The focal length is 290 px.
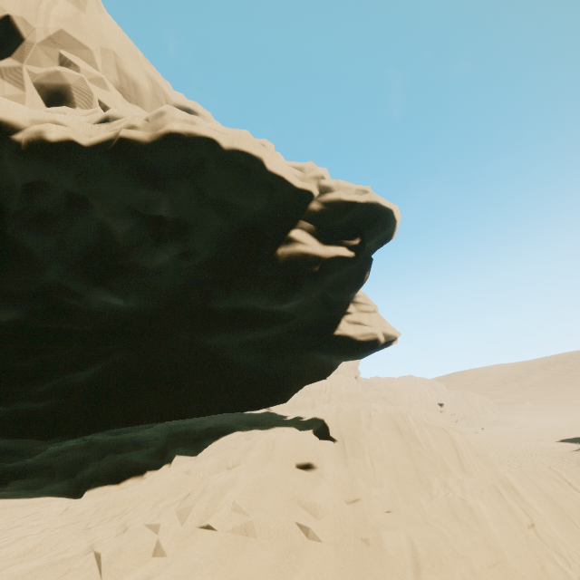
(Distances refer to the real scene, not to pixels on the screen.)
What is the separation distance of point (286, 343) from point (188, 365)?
3.65m

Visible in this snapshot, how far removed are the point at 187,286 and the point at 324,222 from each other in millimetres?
4955

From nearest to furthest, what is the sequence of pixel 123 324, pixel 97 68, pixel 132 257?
pixel 132 257 → pixel 123 324 → pixel 97 68

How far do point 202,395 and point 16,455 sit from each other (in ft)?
20.6

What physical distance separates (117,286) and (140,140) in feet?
14.1

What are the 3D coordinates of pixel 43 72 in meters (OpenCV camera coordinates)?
(-14.25, -12.57, 16.80)

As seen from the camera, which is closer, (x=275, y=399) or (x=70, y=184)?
(x=70, y=184)

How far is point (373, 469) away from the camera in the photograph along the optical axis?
1116 cm

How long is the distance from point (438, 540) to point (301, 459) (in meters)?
3.25

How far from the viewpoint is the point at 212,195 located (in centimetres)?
800

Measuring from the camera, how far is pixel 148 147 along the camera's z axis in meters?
6.84

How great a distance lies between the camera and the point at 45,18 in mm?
16812

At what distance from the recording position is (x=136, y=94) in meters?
22.8

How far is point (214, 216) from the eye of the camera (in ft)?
27.4

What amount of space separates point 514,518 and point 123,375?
13.7 m

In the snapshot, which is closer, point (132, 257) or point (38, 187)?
point (38, 187)

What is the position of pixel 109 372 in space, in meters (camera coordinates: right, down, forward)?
(-6.14, 2.78, 9.84)

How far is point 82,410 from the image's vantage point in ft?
31.3

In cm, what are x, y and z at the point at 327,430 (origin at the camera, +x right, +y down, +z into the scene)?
(152, 564, 1169)

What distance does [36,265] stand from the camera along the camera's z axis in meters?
7.83

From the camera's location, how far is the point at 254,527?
438 centimetres

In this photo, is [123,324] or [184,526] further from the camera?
[123,324]

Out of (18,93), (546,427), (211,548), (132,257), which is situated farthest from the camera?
(546,427)
